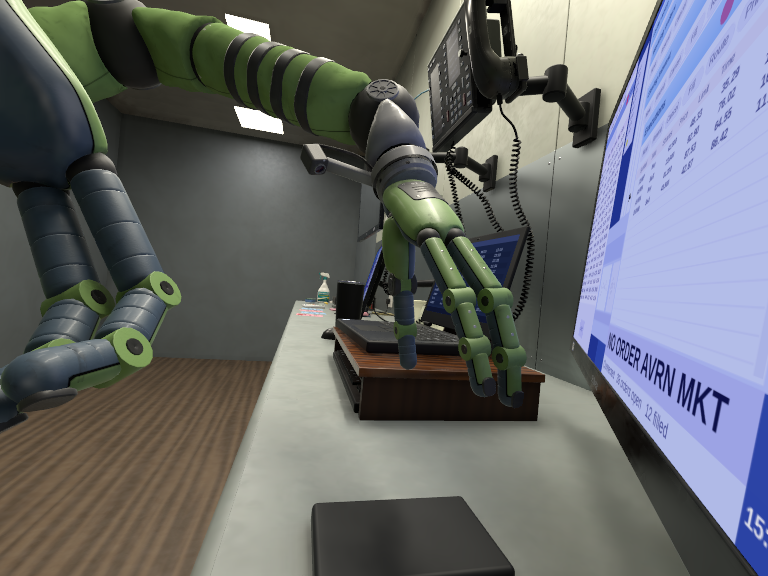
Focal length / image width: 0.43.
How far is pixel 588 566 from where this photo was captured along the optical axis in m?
0.250

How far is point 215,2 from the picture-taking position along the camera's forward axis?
95.19 inches

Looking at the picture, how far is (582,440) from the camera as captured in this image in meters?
0.483

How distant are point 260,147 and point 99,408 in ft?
11.444

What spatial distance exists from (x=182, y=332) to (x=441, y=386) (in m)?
4.866

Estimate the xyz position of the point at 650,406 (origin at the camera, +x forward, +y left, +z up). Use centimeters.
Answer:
(16.7, -12.7, -5.6)

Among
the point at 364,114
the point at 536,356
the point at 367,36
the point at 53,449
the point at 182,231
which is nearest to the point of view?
the point at 364,114

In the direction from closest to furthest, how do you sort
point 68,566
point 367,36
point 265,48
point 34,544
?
point 265,48
point 68,566
point 34,544
point 367,36

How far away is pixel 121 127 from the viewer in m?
4.334

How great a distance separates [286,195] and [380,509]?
4927 mm

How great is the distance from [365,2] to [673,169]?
110.01 inches

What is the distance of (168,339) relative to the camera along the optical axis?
4.502m

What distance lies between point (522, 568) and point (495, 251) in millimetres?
565

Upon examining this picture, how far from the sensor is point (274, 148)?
186.70 inches

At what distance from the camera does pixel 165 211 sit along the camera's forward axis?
175.70 inches

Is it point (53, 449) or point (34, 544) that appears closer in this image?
point (34, 544)

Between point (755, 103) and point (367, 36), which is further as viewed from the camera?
point (367, 36)

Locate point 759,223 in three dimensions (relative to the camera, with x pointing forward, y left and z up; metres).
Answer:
(0.104, -0.111, 0.019)

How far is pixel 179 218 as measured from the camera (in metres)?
4.501

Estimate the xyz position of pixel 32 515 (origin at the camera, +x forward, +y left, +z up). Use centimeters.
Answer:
(155.0, 155.5, -100.7)

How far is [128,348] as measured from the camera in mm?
111

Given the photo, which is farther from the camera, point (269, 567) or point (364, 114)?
point (364, 114)

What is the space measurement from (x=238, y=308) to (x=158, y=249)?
1.219m
